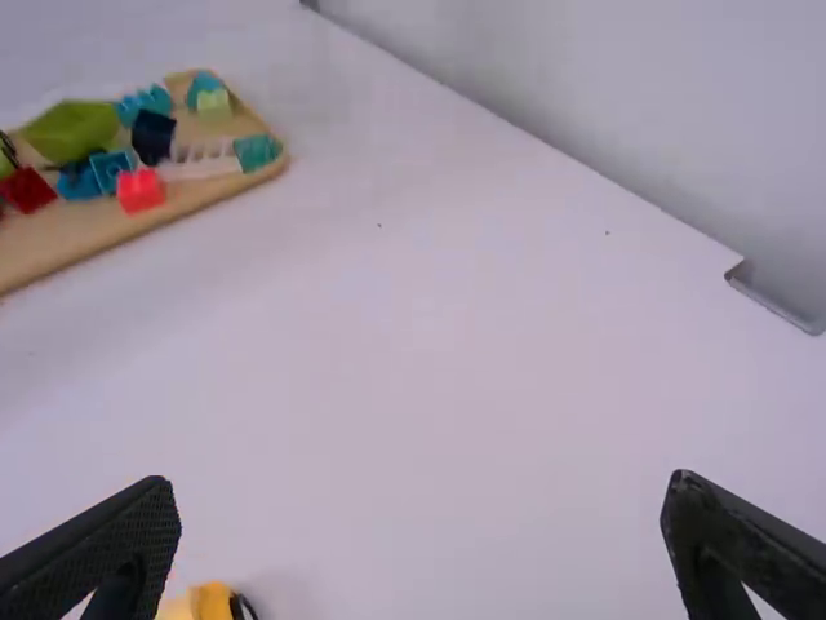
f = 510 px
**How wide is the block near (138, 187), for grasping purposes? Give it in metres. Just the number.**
0.036

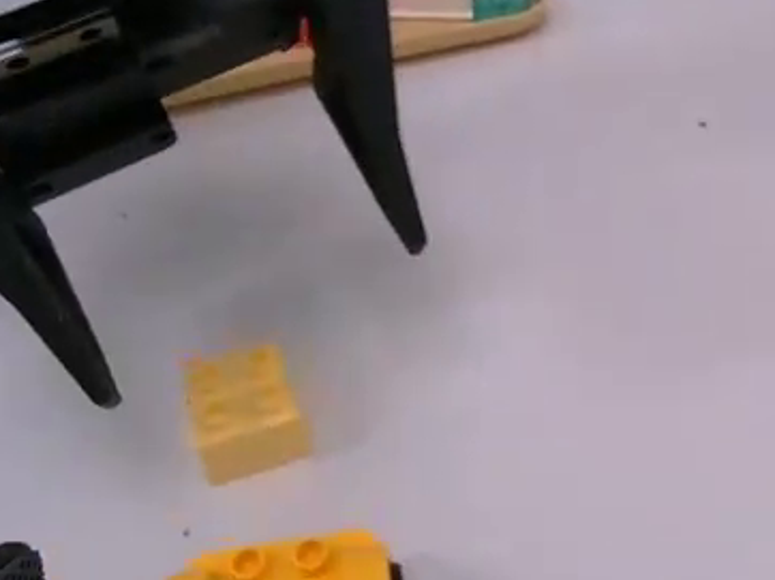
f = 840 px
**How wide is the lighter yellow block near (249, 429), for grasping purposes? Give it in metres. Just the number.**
0.030

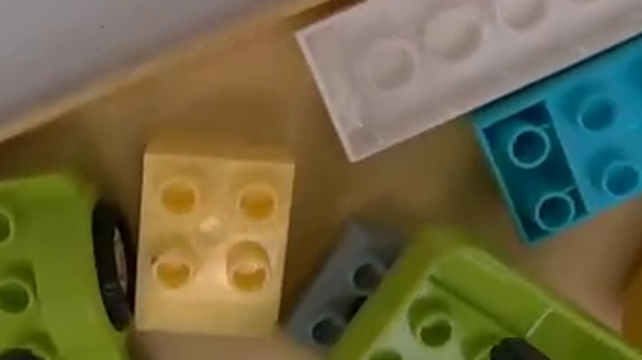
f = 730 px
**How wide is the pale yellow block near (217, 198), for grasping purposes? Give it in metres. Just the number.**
0.032

